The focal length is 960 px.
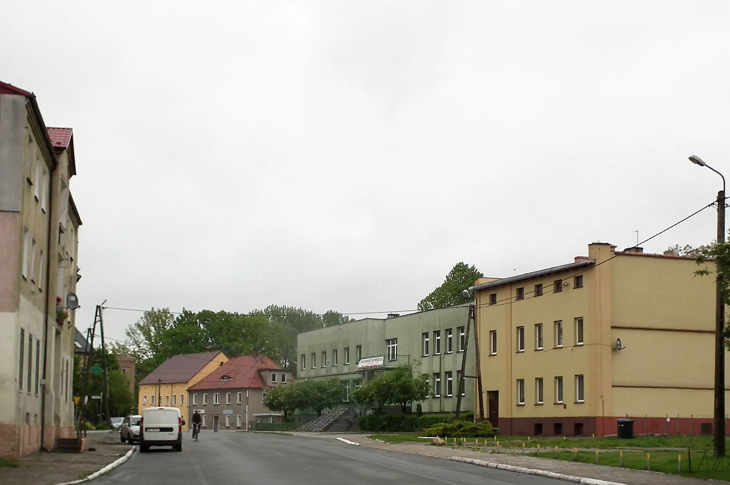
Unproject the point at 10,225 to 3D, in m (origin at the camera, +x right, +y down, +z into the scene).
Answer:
(-10.54, -0.51, 28.36)

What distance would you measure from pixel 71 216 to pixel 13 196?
19547mm

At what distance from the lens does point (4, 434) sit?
90.1 feet

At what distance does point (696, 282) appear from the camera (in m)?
54.5

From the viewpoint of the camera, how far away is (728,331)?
2382 cm

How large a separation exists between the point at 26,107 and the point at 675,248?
5668 centimetres

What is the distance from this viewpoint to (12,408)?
2779cm

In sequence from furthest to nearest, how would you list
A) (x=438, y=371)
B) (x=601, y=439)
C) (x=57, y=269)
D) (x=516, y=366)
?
1. (x=438, y=371)
2. (x=516, y=366)
3. (x=601, y=439)
4. (x=57, y=269)

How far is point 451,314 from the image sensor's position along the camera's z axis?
229ft

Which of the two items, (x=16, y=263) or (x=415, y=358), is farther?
(x=415, y=358)

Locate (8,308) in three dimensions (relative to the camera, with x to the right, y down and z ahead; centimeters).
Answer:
(-1049, 194, 2809)

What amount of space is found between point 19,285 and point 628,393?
34916 millimetres

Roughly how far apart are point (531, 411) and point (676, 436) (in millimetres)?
10656

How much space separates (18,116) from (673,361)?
38.5 m

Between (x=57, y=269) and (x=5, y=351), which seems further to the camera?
(x=57, y=269)

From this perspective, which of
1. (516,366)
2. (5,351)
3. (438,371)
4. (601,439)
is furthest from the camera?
(438,371)

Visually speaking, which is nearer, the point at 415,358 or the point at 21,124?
the point at 21,124

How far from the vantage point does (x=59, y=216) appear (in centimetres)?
3995

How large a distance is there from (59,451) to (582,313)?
29.4 metres

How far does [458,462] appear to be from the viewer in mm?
33639

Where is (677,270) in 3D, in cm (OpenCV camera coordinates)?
(1746, 154, 5419)

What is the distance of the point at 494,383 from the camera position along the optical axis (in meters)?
62.3

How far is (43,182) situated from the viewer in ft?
116
